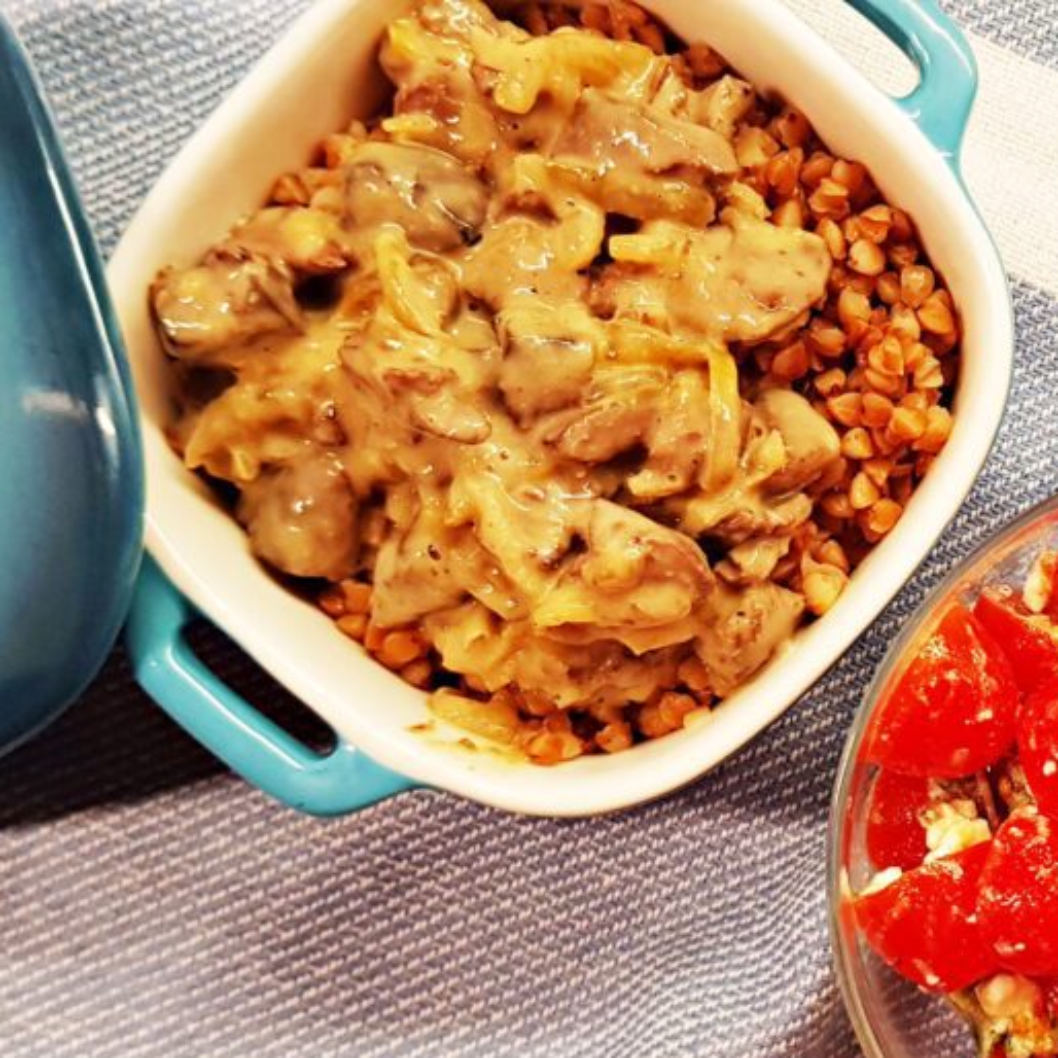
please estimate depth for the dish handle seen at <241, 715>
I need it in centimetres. 36.1
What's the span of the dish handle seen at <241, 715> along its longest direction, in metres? 0.046
